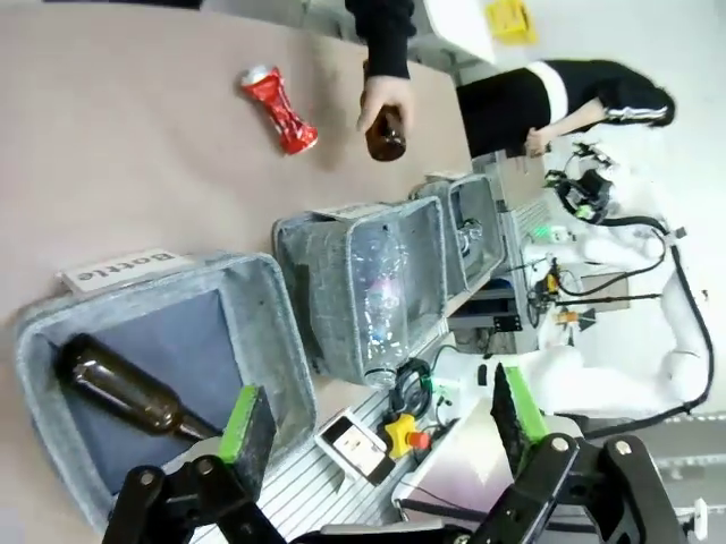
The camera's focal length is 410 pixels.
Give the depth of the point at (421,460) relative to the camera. around 101.0 cm
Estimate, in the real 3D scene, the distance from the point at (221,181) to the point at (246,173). around 4.1 cm
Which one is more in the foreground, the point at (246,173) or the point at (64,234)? the point at (64,234)
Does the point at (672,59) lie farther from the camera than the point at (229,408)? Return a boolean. true
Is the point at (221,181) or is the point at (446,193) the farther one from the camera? the point at (446,193)
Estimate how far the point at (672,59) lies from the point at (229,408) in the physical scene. around 376.7 cm
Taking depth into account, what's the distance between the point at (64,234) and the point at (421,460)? around 97.4 cm
